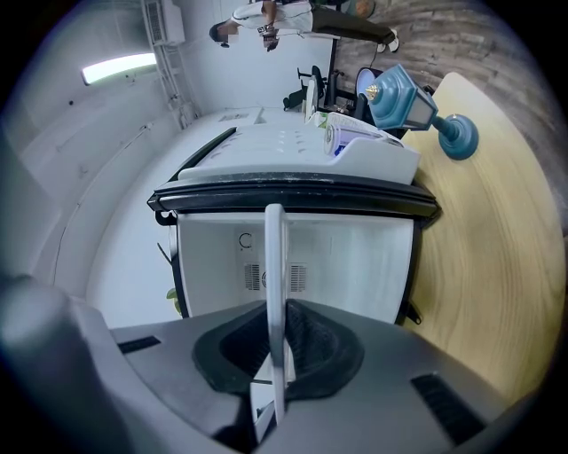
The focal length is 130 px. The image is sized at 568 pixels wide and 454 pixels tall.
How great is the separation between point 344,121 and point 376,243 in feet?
0.962

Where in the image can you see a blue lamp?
[413,111]

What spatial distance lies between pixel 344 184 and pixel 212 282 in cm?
32.7

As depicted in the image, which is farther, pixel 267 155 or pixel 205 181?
pixel 267 155

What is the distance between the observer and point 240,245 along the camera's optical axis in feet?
1.320

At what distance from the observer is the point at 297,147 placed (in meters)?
0.241

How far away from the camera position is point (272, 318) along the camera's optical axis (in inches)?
3.38

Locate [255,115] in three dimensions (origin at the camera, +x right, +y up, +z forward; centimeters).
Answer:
(-49.2, 194.8, 179.0)

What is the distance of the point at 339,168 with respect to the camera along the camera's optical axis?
0.149 meters

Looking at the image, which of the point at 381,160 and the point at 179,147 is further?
the point at 179,147

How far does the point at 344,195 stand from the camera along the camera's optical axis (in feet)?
0.468

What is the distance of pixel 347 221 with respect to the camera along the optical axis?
0.187 metres

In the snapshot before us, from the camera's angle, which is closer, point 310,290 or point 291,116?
point 310,290

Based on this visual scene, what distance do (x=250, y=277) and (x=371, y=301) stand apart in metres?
0.349

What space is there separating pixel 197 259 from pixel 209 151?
0.236 meters

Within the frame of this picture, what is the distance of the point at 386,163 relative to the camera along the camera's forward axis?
0.444 feet

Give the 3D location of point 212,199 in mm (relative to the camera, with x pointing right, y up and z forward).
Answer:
(-89, 40, 151)

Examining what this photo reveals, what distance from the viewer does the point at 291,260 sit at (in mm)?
403
